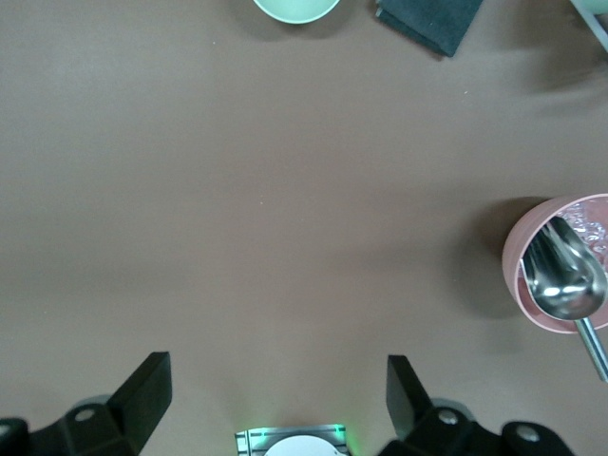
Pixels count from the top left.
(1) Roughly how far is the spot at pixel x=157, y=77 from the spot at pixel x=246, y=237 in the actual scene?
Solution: 23.8 cm
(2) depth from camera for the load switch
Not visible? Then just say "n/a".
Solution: n/a
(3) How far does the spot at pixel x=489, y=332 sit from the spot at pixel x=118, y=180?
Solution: 61.1 cm
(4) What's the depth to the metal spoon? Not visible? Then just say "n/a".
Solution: 49.1 cm
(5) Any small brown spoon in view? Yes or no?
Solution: no
